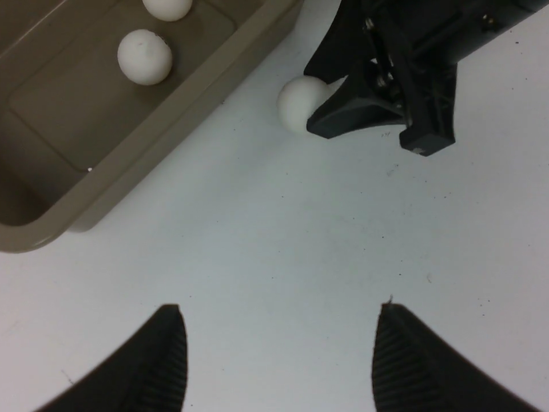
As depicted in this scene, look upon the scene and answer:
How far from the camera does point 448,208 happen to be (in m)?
0.377

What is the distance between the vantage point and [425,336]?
0.324 feet

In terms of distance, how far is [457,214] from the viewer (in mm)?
375

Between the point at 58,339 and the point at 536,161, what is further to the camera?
the point at 536,161

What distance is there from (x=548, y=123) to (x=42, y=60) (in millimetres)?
405

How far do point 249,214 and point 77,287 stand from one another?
0.132 m

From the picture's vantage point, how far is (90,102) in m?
0.412

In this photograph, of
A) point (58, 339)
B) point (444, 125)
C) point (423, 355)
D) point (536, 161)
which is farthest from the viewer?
point (536, 161)

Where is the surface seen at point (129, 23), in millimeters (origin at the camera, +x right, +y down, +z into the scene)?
(-122, -154, 439)

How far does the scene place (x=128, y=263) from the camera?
36.8cm

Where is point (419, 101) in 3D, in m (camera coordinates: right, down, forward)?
(0.072, -0.052, 0.260)

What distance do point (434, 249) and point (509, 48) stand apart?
185mm

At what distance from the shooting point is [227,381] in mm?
339

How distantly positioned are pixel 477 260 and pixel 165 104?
23.5 centimetres

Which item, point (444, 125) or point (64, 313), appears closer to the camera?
point (444, 125)

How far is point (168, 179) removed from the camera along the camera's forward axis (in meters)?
0.390

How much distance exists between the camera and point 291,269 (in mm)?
364

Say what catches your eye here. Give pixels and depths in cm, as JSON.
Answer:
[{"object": "ball", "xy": [298, 103], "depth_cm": 35.8}]
